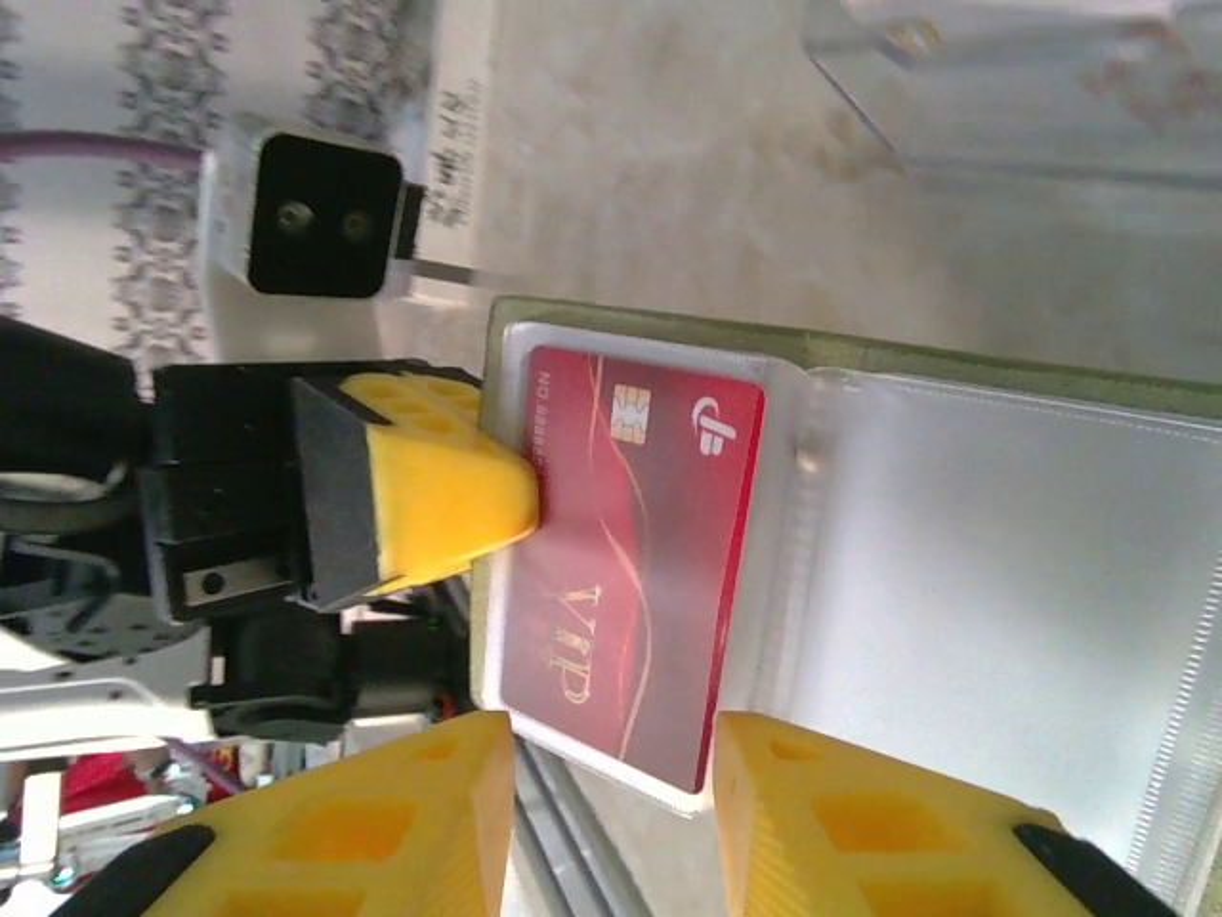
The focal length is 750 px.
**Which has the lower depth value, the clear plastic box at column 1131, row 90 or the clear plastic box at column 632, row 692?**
the clear plastic box at column 1131, row 90

